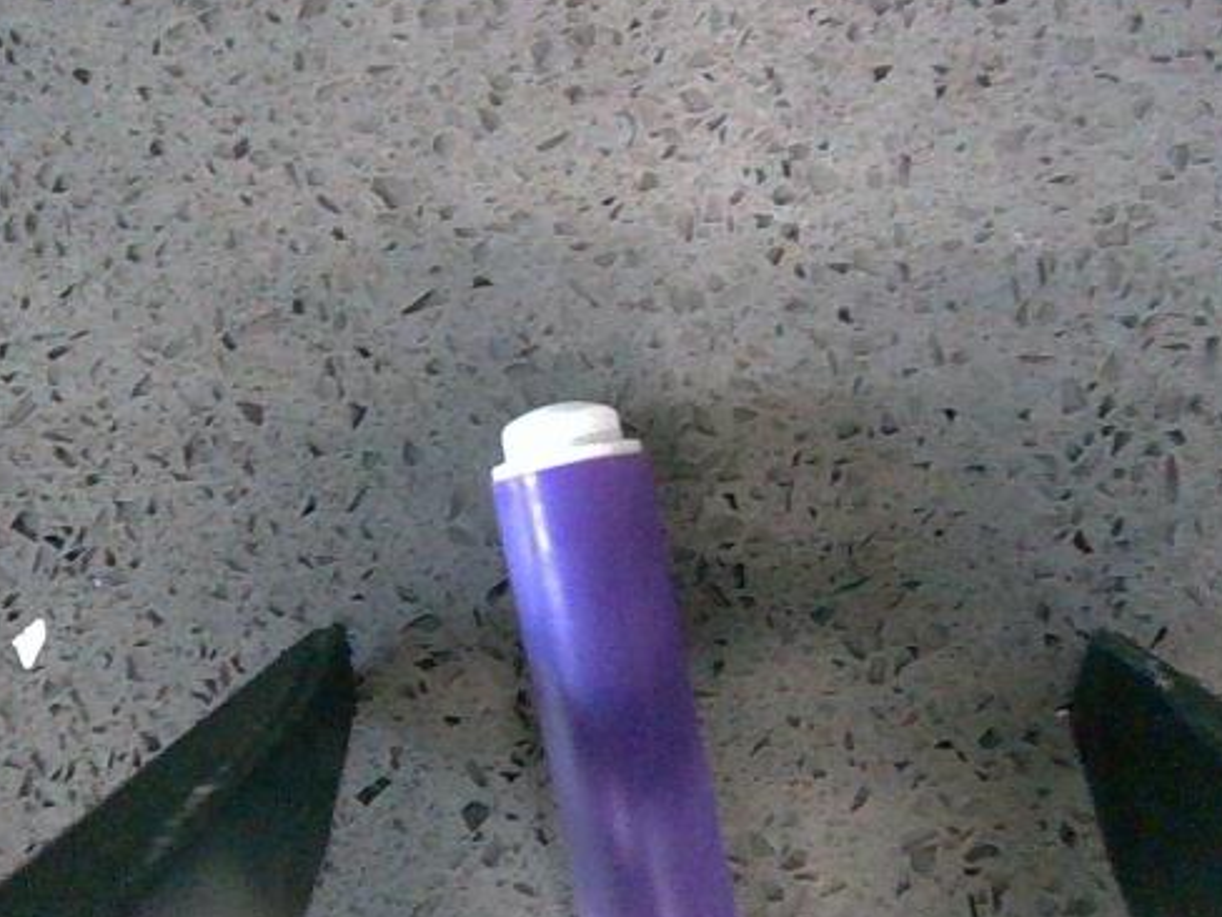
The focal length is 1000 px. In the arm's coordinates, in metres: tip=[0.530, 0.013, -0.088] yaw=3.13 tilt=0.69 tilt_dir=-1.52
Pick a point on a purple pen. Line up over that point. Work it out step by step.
Purple pen: pixel (572, 484)
Going straight down, the gripper lands at: (700, 670)
Offset right in the image: about -0.012 m
Offset up in the image: about 0.016 m
Image right, in the arm's axes = (cos(yaw), sin(yaw)) = (cos(3.13), sin(3.13)) = (-1.000, 0.012)
Image up, in the arm's axes = (-sin(yaw), cos(yaw)) = (-0.012, -1.000)
Move = offset right * image right + offset up * image up = -0.012 * (-1.000, 0.012) + 0.016 * (-0.012, -1.000) = (0.012, -0.016) m
New position = tip + move = (0.530, 0.013) + (0.012, -0.016) = (0.542, -0.003) m
Distance to move = sqrt(0.012^2 + (-0.016)^2) = 0.02000 m
Lined up to begin with (within 0.02 m)? 0.02000 >= 0.02, so no
